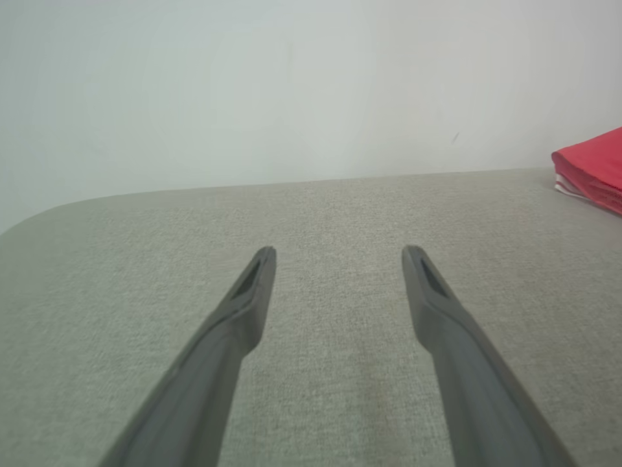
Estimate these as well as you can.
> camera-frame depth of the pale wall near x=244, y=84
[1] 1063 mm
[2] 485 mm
2
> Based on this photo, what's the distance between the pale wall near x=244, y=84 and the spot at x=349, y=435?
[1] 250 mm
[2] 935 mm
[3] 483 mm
3
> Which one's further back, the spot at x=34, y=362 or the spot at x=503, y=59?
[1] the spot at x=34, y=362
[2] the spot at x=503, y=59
2
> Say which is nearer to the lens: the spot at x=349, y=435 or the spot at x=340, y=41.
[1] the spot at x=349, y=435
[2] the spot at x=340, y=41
1
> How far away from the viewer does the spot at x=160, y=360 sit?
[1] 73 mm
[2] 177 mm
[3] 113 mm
2
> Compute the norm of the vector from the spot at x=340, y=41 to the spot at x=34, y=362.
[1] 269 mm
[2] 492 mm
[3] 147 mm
2
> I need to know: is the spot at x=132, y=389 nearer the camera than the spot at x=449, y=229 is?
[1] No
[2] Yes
2
